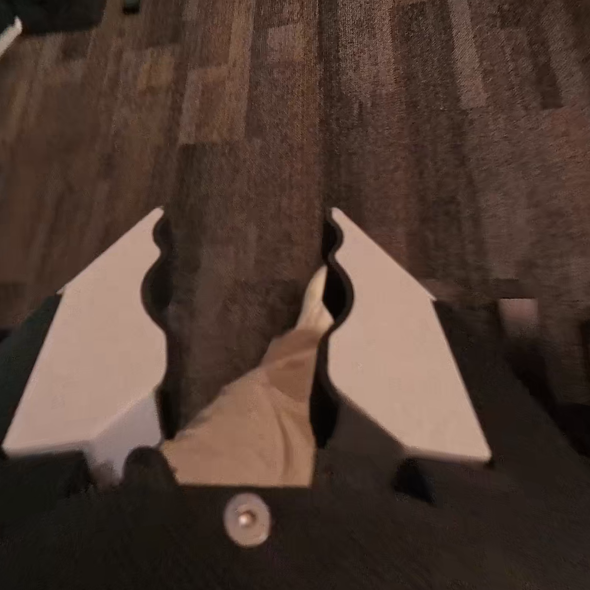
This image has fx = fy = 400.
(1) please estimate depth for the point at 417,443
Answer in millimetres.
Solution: 69 mm.
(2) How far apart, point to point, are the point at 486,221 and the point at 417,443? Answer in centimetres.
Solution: 120 cm.
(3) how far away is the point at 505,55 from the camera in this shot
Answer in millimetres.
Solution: 1246 mm.
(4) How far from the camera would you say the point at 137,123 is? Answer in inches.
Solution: 55 in.
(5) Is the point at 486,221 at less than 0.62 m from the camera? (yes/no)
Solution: No.
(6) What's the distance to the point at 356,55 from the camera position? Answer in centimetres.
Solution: 132 cm.
